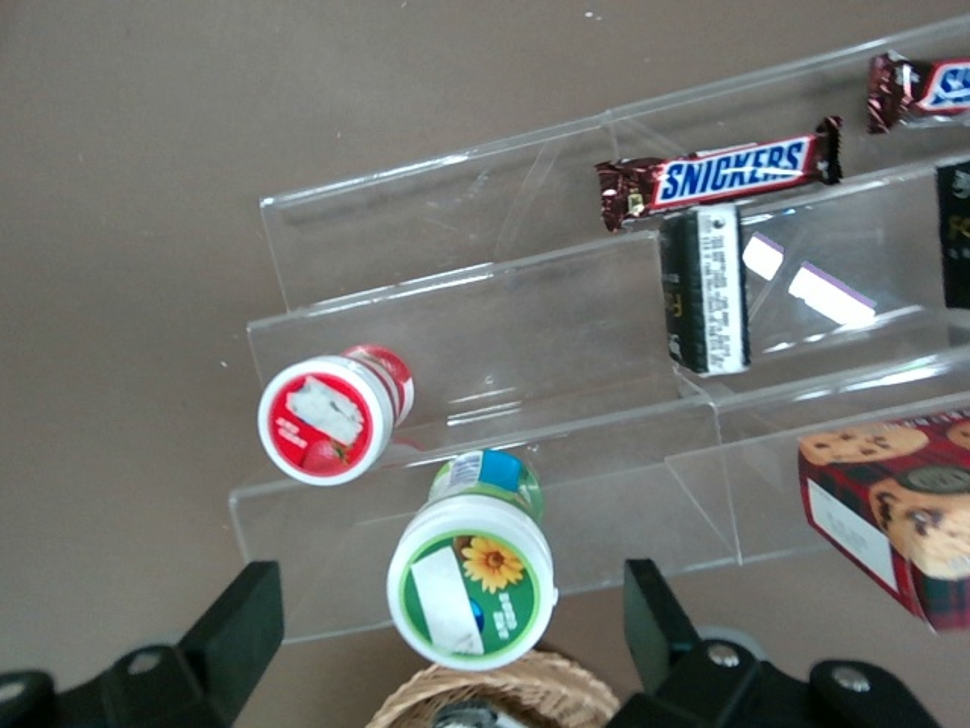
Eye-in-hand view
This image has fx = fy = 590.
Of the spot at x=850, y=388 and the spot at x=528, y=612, the spot at x=528, y=612 is higher.
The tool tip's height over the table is 0.26 m.
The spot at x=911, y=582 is 0.23 m above the table.
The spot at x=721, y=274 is 0.14 m above the table.
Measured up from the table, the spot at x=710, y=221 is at 0.14 m.
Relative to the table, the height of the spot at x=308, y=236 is 0.00 m.
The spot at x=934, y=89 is 0.05 m above the table.
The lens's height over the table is 0.41 m.
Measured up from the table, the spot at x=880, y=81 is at 0.04 m.
